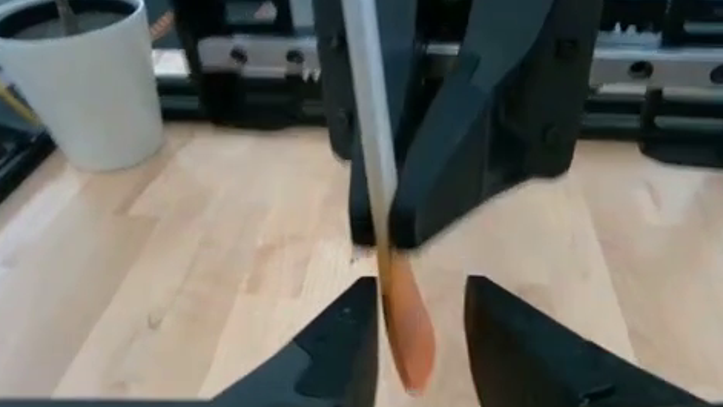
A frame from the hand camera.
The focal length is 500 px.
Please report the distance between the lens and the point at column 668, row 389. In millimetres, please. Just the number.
59
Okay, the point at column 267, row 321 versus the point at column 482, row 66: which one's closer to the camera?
point at column 482, row 66
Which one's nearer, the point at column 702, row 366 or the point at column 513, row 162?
point at column 513, row 162
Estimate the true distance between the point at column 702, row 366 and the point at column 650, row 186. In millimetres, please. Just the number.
199
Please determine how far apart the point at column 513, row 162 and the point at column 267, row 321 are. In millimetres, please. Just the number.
268
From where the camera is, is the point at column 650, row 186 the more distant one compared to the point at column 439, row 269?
yes
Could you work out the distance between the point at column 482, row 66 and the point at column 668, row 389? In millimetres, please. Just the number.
92
